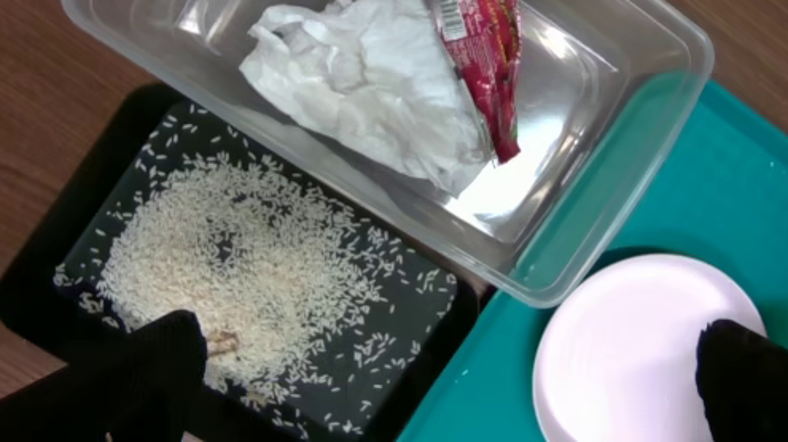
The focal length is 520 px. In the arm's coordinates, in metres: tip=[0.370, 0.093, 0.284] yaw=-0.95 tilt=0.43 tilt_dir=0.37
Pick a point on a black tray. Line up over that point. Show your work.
Black tray: pixel (40, 312)
Spot straight below the gripper: (407, 189)
Error right in the image ≈ -0.254 m
Error up in the image ≈ -0.087 m
Image right, in the arm's axes = (cos(yaw), sin(yaw)) = (cos(-0.95), sin(-0.95)) = (0.582, -0.813)
Image up, in the arm's axes = (-sin(yaw), cos(yaw)) = (0.813, 0.582)
Move = error right × image right + error up × image up = -0.254 × (0.582, -0.813) + (-0.087) × (0.813, 0.582) = (-0.219, 0.156) m
Goal = tip + move = (0.370, 0.093) + (-0.219, 0.156) = (0.151, 0.249) m
Length of the move = √((-0.219)² + 0.156²) = 0.269 m
Already lined up (within 0.02 m)? 0.269 ≥ 0.02, so no
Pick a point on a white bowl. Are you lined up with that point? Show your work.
White bowl: pixel (616, 353)
Spot straight below the gripper: (407, 189)
Error right in the image ≈ 0.163 m
Error up in the image ≈ -0.129 m
Image right, in the arm's axes = (cos(yaw), sin(yaw)) = (cos(-0.95), sin(-0.95)) = (0.582, -0.813)
Image up, in the arm's axes = (-sin(yaw), cos(yaw)) = (0.813, 0.582)
Move = error right × image right + error up × image up = 0.163 × (0.582, -0.813) + (-0.129) × (0.813, 0.582) = (-0.010, -0.208) m
Goal = tip + move = (0.370, 0.093) + (-0.010, -0.208) = (0.360, -0.115) m
Length of the move = √((-0.010)² + (-0.208)²) = 0.208 m
Lined up (within 0.02 m)? 0.208 ≥ 0.02, so no
